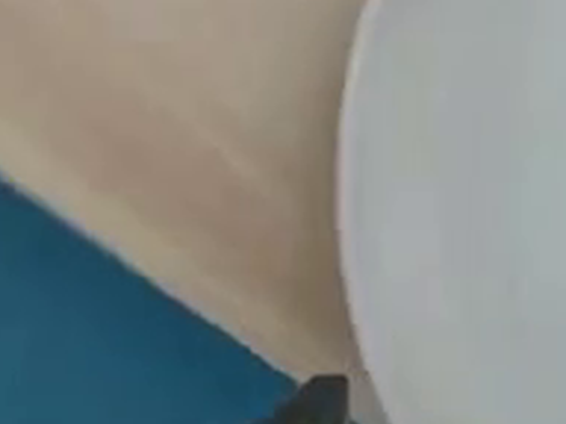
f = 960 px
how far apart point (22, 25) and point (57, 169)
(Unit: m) 0.030
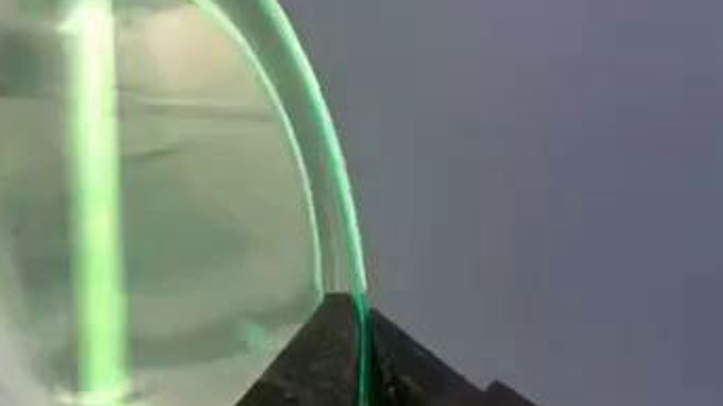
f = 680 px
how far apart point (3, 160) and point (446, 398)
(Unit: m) 0.158
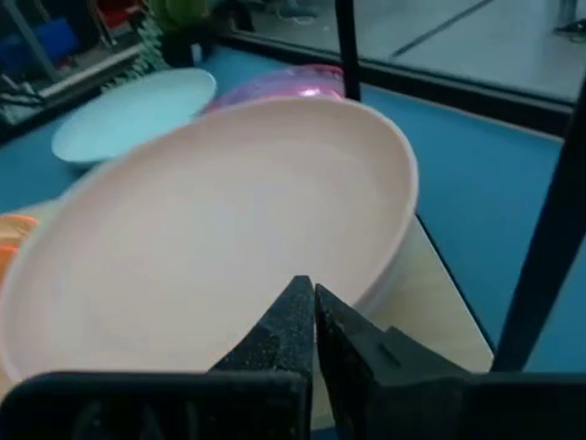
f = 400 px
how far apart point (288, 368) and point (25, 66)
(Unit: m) 3.584
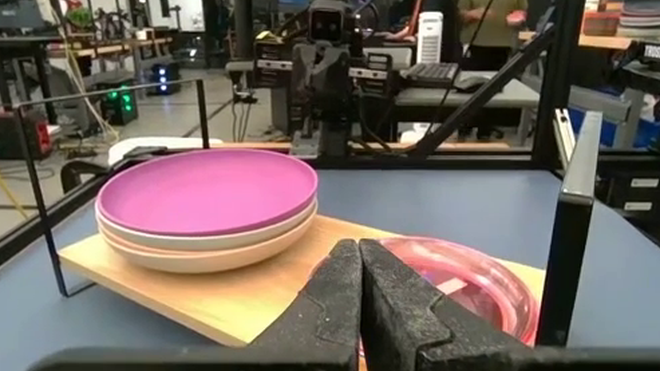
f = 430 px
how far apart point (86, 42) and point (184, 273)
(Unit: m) 4.731
